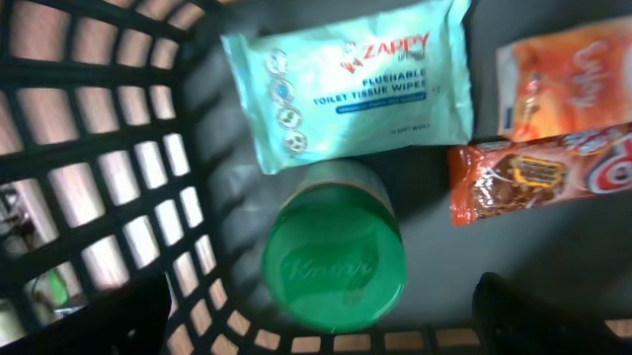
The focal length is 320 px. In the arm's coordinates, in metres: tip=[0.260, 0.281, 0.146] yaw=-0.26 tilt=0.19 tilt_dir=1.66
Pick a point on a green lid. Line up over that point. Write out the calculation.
Green lid: at (335, 260)
Going straight down, the gripper lands at: (323, 227)
Gap right in the picture: about 0.005 m
Gap up in the picture: about -0.016 m
Picture right, in the arm's axes = (cos(yaw), sin(yaw)) = (cos(-0.26), sin(-0.26)) = (0.966, -0.257)
Picture up, in the arm's axes = (-sin(yaw), cos(yaw)) = (0.257, 0.966)
Move = gap right * picture right + gap up * picture up = 0.005 * (0.966, -0.257) + (-0.016) * (0.257, 0.966) = (0.001, -0.017) m
Target = tip + move = (0.260, 0.281) + (0.001, -0.017) = (0.261, 0.264) m
Distance to move = sqrt(0.001^2 + (-0.017)^2) = 0.017 m
Lined up before moving (within 0.02 m)? 0.017 < 0.02, so yes
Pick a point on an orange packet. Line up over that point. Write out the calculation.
Orange packet: at (568, 83)
Going straight down, the gripper lands at: (323, 227)
Gap right in the picture: about 0.120 m
Gap up in the picture: about 0.062 m
Picture right, in the arm's axes = (cos(yaw), sin(yaw)) = (cos(-0.26), sin(-0.26)) = (0.966, -0.257)
Picture up, in the arm's axes = (-sin(yaw), cos(yaw)) = (0.257, 0.966)
Move = gap right * picture right + gap up * picture up = 0.120 * (0.966, -0.257) + 0.062 * (0.257, 0.966) = (0.132, 0.029) m
Target = tip + move = (0.260, 0.281) + (0.132, 0.029) = (0.392, 0.310) m
Distance to move = sqrt(0.132^2 + 0.029^2) = 0.135 m
Lined up before moving (within 0.02 m)? 0.135 >= 0.02, so no
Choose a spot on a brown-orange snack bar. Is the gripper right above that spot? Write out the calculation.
Brown-orange snack bar: at (533, 177)
Going straight down, the gripper lands at: (323, 227)
Gap right in the picture: about 0.121 m
Gap up in the picture: about 0.008 m
Picture right, in the arm's axes = (cos(yaw), sin(yaw)) = (cos(-0.26), sin(-0.26)) = (0.966, -0.257)
Picture up, in the arm's axes = (-sin(yaw), cos(yaw)) = (0.257, 0.966)
Move = gap right * picture right + gap up * picture up = 0.121 * (0.966, -0.257) + 0.008 * (0.257, 0.966) = (0.119, -0.023) m
Target = tip + move = (0.260, 0.281) + (0.119, -0.023) = (0.379, 0.258) m
Distance to move = sqrt(0.119^2 + (-0.023)^2) = 0.121 m
Lined up (within 0.02 m)? 0.121 >= 0.02, so no
